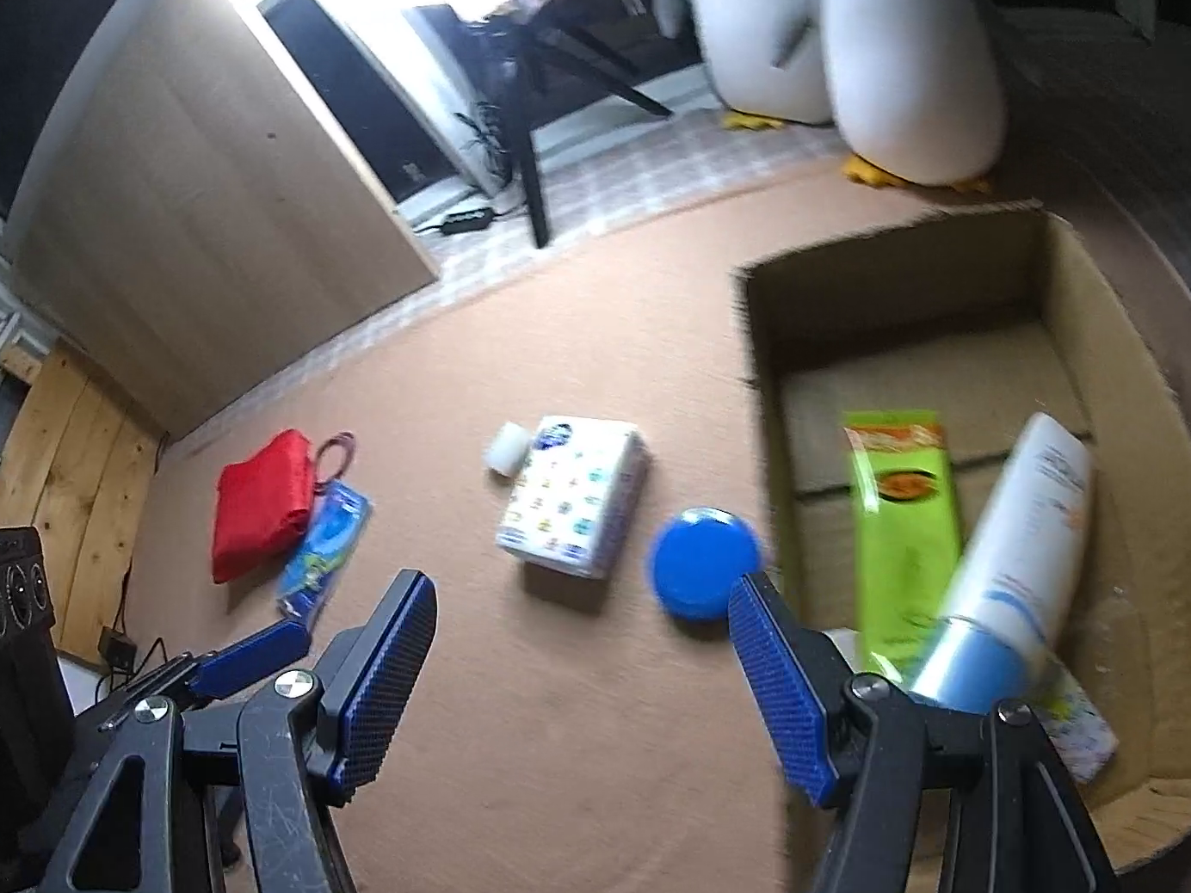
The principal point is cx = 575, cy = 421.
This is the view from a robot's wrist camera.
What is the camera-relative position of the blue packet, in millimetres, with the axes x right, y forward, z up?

-176, 361, -57

